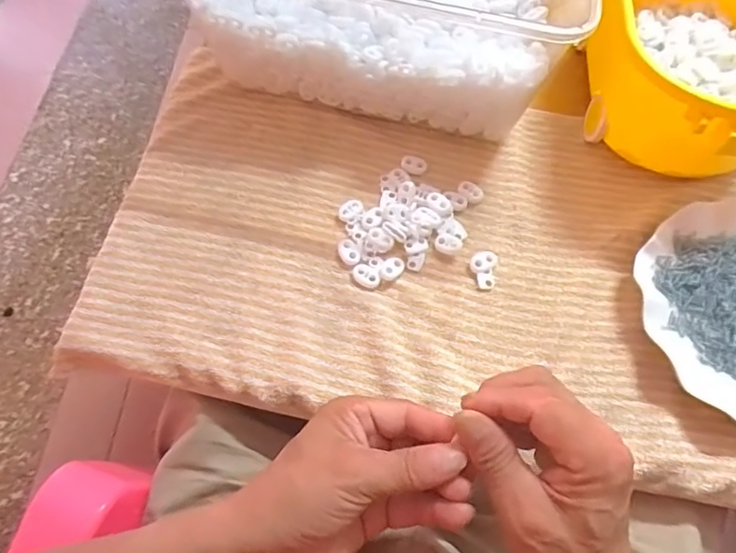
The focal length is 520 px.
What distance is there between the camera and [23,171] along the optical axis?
983 millimetres

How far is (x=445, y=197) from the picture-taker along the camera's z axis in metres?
0.425

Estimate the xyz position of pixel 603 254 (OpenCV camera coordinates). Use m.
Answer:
(0.190, -0.018, 0.421)

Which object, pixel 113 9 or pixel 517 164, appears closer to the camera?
pixel 517 164

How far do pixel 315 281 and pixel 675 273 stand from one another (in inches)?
10.84

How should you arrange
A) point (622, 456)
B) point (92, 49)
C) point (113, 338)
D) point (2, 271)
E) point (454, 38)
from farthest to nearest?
point (92, 49) → point (2, 271) → point (454, 38) → point (113, 338) → point (622, 456)

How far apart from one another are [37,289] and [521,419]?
914 millimetres

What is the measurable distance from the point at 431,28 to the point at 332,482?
0.345 m

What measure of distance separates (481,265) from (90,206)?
872 millimetres

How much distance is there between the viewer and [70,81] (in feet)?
3.892

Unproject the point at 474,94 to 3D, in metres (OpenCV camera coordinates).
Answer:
(0.080, -0.138, 0.397)

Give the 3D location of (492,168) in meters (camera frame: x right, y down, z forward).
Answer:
(0.107, -0.092, 0.448)

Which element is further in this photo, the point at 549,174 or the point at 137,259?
the point at 549,174

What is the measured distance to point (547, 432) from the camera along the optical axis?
260 mm

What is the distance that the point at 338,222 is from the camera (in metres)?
0.426

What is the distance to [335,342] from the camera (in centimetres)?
38.4

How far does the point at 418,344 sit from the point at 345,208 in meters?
0.126

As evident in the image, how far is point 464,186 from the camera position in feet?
1.436

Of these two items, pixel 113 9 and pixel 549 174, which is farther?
pixel 113 9

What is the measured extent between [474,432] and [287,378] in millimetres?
148

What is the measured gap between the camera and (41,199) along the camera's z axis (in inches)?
38.63

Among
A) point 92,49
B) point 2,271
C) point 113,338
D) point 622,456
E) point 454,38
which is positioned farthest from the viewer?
point 92,49

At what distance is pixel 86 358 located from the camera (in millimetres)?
375
